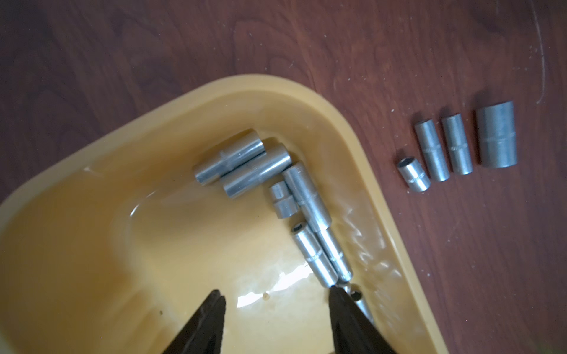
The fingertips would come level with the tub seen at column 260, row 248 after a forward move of 5.3 cm.
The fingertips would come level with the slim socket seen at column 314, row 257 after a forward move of 4.8 cm.
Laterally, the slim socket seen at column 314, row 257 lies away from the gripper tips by 2.6 cm to the right.
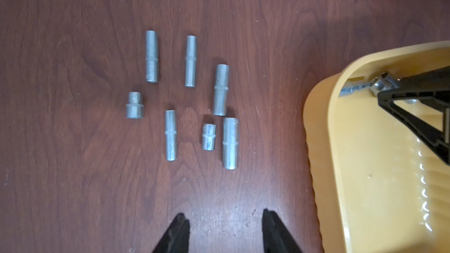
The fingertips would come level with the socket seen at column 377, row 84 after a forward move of 13.7 cm.
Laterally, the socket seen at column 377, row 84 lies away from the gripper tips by 16.1 cm to the right.
